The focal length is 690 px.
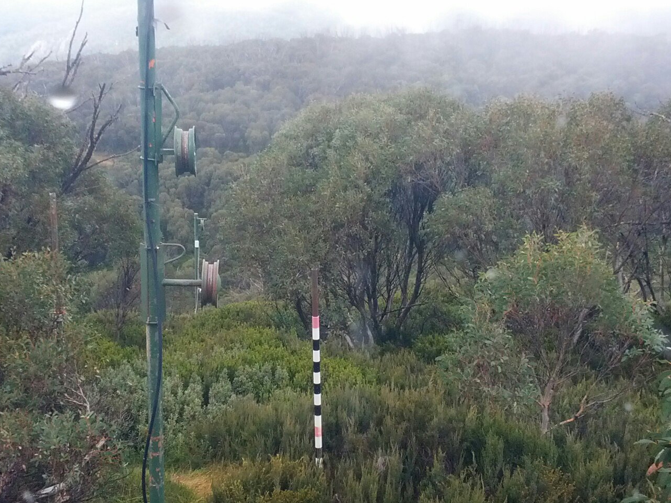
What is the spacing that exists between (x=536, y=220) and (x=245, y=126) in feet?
90.4

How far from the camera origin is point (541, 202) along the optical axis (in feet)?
45.8

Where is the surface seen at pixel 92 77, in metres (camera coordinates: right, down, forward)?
(-15.05, -10.81, 42.68)

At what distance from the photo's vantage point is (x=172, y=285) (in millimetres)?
5873

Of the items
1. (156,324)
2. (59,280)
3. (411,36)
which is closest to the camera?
(156,324)

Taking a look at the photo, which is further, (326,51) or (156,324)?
(326,51)

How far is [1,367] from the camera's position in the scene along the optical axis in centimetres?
733

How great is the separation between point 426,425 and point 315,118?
1237cm

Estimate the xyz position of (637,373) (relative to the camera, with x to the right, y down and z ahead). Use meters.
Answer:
(5.33, 2.16, 12.43)

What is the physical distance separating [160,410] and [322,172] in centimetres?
1098

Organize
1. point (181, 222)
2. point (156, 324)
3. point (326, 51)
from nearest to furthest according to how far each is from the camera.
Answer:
point (156, 324) < point (181, 222) < point (326, 51)

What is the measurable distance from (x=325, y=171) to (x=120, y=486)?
994 centimetres

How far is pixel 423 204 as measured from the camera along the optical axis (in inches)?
619

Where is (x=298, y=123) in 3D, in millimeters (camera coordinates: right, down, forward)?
(-1027, -3542, 19181)

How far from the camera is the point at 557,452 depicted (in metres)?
7.55

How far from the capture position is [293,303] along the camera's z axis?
51.5 ft

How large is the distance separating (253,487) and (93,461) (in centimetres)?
170

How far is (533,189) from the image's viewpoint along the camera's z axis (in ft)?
45.2

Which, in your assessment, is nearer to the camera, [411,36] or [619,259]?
[619,259]

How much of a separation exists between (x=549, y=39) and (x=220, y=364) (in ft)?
234

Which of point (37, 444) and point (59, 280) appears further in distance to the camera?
point (59, 280)

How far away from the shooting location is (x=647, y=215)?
54.1 feet

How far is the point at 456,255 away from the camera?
49.7 feet
